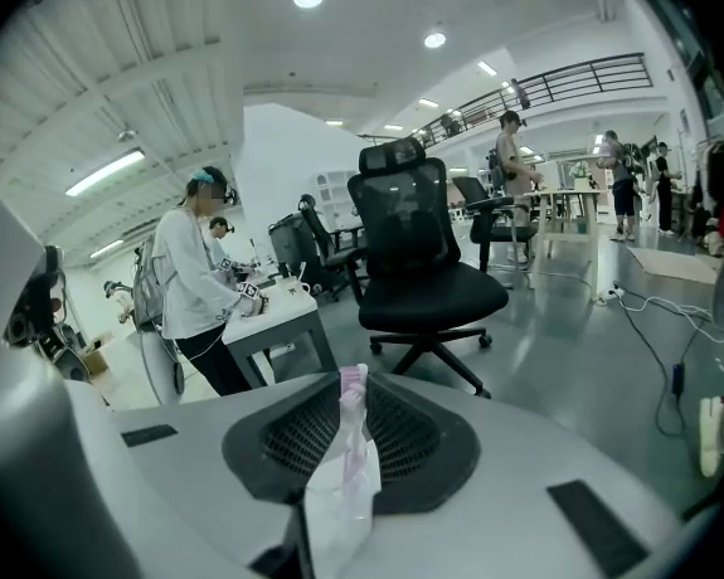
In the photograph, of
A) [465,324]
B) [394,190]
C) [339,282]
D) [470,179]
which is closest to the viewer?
[465,324]

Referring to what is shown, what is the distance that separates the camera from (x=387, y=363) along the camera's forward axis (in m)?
1.03

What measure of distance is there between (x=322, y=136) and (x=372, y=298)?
3.87m

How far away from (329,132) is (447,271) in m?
3.92

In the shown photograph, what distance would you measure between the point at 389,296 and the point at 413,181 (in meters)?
0.62

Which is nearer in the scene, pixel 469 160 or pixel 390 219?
pixel 390 219

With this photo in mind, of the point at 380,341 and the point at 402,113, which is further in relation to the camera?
the point at 402,113

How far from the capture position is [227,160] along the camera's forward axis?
226.1cm

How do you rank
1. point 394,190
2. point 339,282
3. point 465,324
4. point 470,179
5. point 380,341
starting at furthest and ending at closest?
1. point 339,282
2. point 470,179
3. point 380,341
4. point 394,190
5. point 465,324

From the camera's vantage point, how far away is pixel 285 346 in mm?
1236

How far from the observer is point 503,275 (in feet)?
5.46

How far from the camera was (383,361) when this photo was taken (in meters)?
1.05

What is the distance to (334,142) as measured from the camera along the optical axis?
3.17 meters

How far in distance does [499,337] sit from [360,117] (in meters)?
8.16

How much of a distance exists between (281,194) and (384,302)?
2.95 m

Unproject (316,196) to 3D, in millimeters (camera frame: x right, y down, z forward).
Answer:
(-827, -1699, 3211)

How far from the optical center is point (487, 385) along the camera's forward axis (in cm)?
71.5

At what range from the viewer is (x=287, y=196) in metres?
2.81

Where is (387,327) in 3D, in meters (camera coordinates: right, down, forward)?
(0.080, 0.123, 0.601)

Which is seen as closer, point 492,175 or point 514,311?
point 514,311

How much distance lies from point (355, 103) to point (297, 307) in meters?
7.53

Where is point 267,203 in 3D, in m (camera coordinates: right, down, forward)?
(-1.452, -1.323, 2.575)

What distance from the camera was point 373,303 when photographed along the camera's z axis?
681 millimetres
